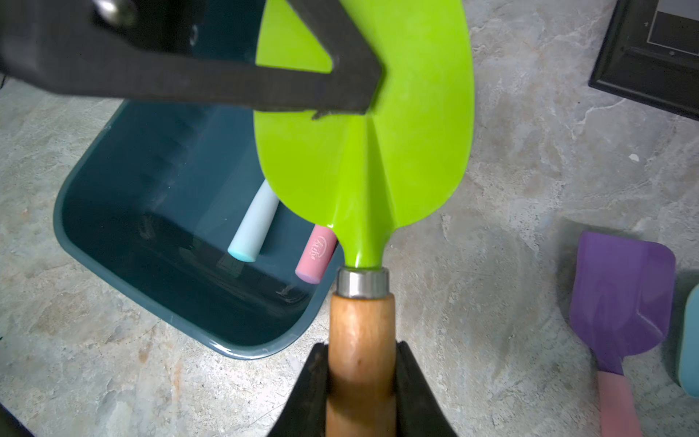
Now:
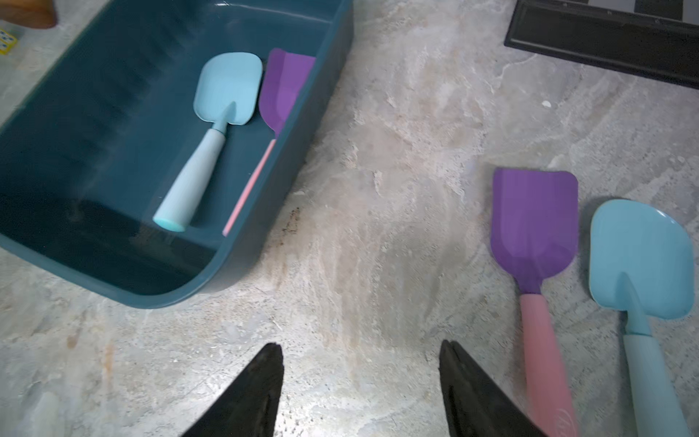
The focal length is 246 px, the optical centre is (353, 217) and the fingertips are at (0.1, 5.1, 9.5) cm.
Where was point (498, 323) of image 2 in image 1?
[572, 396]
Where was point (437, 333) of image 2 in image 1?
[506, 397]
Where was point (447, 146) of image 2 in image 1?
[522, 195]
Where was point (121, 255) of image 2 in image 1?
[192, 279]
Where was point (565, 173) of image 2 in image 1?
[659, 246]
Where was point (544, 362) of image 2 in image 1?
out of view
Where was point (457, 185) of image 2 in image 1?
[531, 240]
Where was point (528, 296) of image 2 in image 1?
[609, 375]
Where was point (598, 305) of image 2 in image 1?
[683, 392]
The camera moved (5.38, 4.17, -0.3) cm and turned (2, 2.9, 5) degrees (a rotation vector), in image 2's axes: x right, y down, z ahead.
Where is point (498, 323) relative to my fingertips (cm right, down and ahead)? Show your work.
Match in image 1: (572, 396)
Lens distortion: small
Without the rotation = (572, 396) rotated by (-2, -2.9, -5) degrees = (570, 382)
Shift in x = 570 - 498 = 72 px
Pixels from centre = 570 - 353 = 217 px
Depth = (focal length × move right - pixels from centre × move ahead) / shift = (246 × 5.38 - 217 × (-0.3)) / 72 = (1323.48 - (-65.1)) / 72 = 1388.58 / 72 = 19.3 cm
Right of the camera ≈ 11.4 cm
Down from the camera ≈ 7.8 cm
From the fingertips = (right, down, depth) - fingertips = (11.4, 7.8, 19.3) - (0.1, 5.1, 9.5) = (11.3, 2.7, 9.8) cm
Would closing now pinch that exact spot? no
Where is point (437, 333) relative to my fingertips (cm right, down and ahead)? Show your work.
Match in image 1: (506, 397)
Lens distortion: small
Without the rotation = (506, 397) rotated by (-2, -2.9, -5) degrees = (508, 391)
Shift in x = 508 - 437 = 71 px
Pixels from centre = 508 - 353 = 155 px
Depth = (focal length × move right - pixels from centre × move ahead) / shift = (246 × 5.38 - 155 × (-0.3)) / 71 = (1323.48 - (-46.5)) / 71 = 1369.98 / 71 = 19.3 cm
Right of the camera ≈ 6.6 cm
Down from the camera ≈ 8.5 cm
From the fingertips = (right, down, depth) - fingertips = (6.6, 8.5, 19.3) - (0.1, 5.1, 9.5) = (6.5, 3.4, 9.8) cm
Would closing now pinch that exact spot? no
